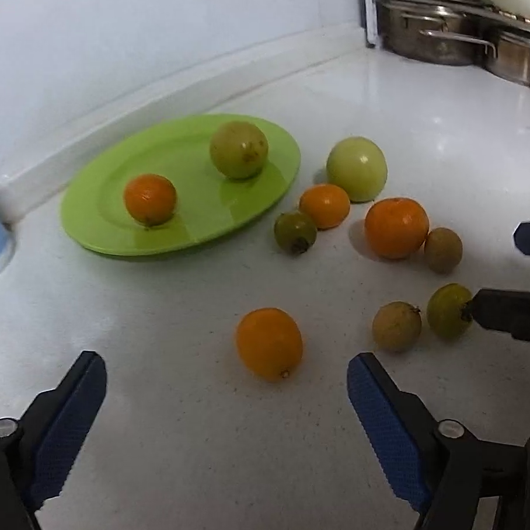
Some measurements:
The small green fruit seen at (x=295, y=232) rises 0.024 meters from the work surface.
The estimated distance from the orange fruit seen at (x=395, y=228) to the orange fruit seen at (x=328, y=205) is 0.052 meters.
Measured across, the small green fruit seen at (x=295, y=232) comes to 0.027 meters.
